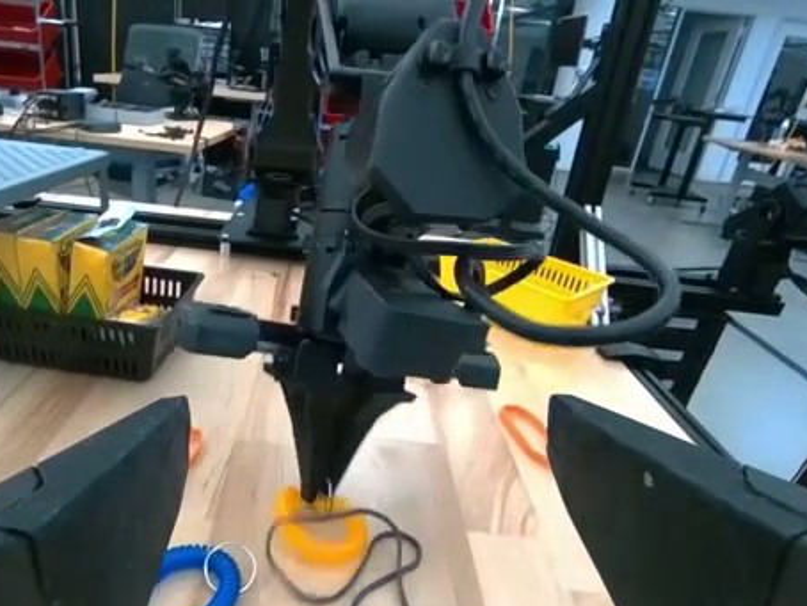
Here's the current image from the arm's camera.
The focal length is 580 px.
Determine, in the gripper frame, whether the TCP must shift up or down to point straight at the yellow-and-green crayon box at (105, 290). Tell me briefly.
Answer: The gripper should go down.
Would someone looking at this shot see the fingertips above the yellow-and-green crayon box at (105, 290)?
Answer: No.
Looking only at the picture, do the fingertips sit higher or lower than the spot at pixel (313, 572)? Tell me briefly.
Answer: In the picture, the fingertips appear higher than the spot at pixel (313, 572).
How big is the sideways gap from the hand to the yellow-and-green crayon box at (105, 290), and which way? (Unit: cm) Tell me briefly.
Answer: About 16.1 centimeters to the left.
